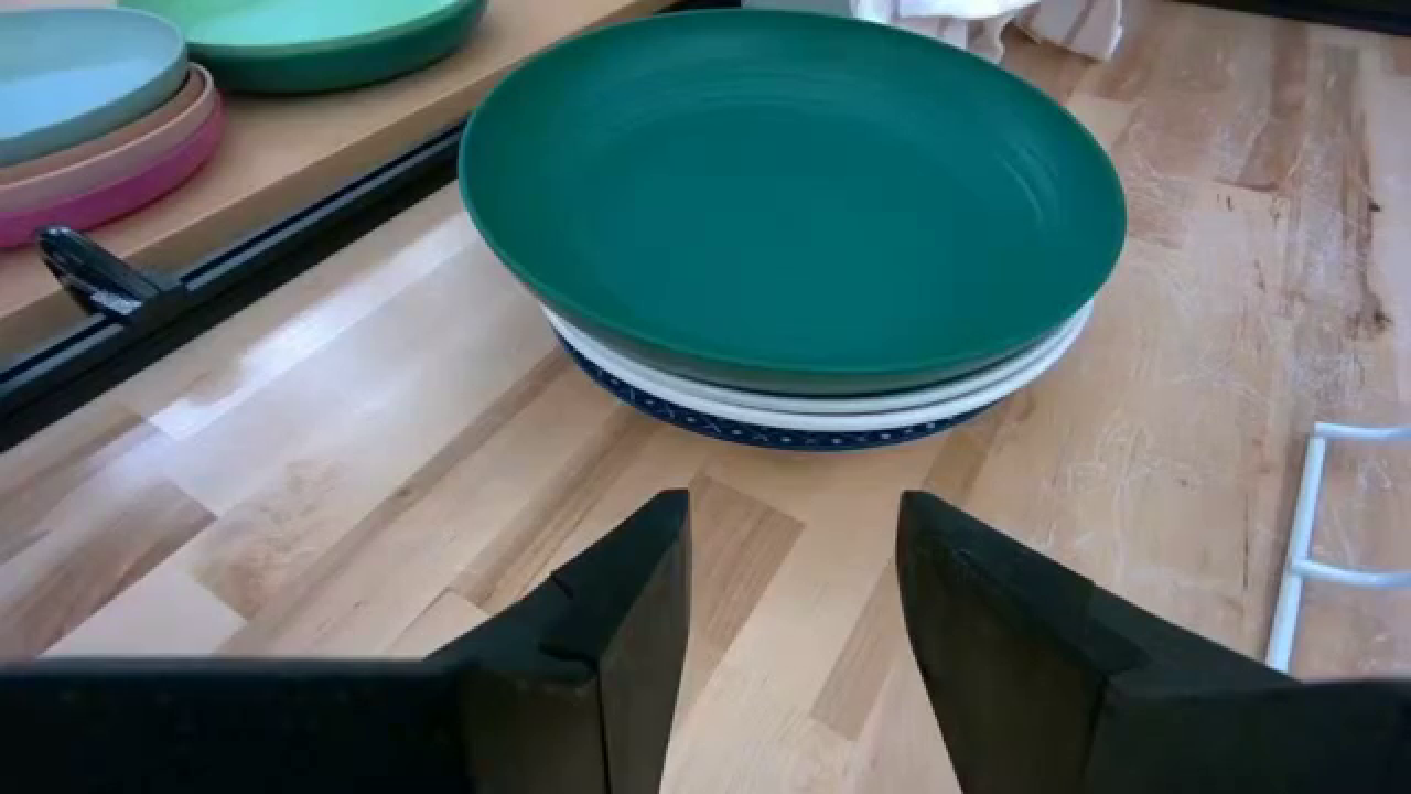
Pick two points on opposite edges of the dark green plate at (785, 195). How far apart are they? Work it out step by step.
True size ≈ 23.7 cm
Opposite edges: (462, 177), (1123, 228)
Size in pixels = sqrt((1123 - 462)^2 + (228 - 177)^2) = 663 px
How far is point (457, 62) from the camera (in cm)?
51.8
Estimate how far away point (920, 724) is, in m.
0.198
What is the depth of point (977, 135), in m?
0.326
